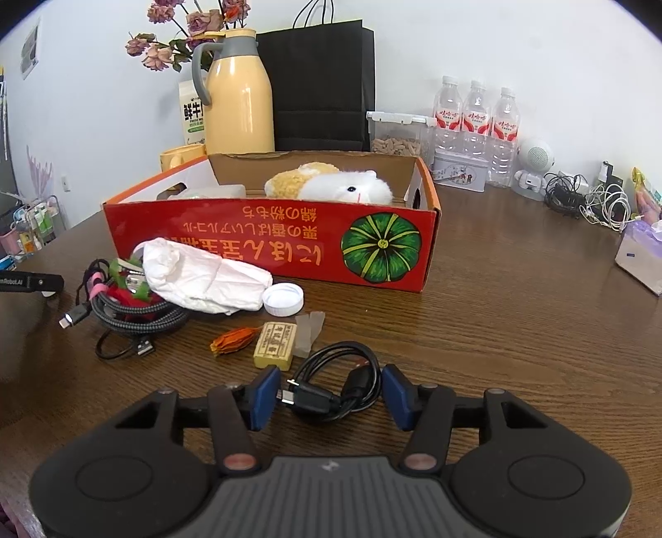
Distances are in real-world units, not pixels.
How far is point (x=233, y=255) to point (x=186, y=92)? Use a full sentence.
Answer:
The direct distance between point (x=233, y=255) and point (x=186, y=92) works out to 555 millimeters.
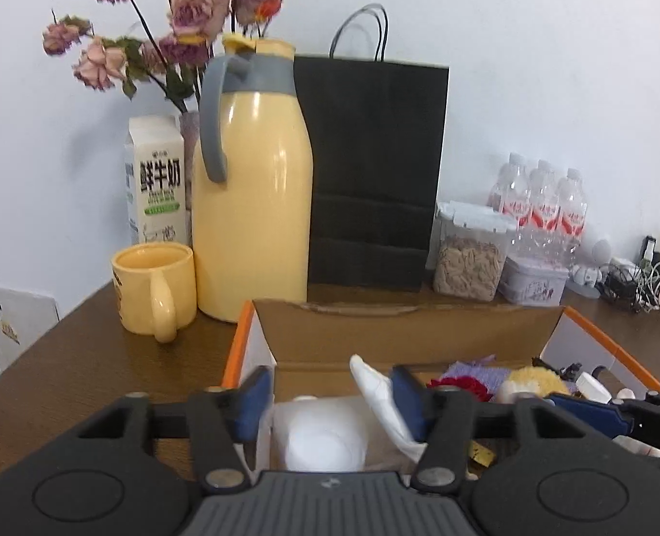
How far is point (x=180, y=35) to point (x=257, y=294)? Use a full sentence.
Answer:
The direct distance between point (x=180, y=35) and point (x=257, y=294) works out to 320 millimeters.
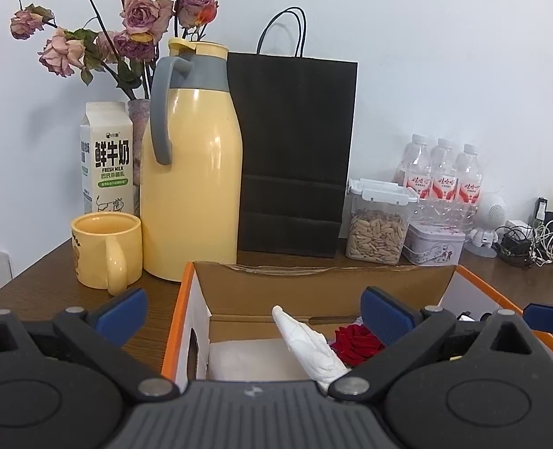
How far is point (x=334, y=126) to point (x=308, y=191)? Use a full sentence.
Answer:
The direct distance between point (x=334, y=126) and point (x=308, y=191) works out to 112 millimeters.
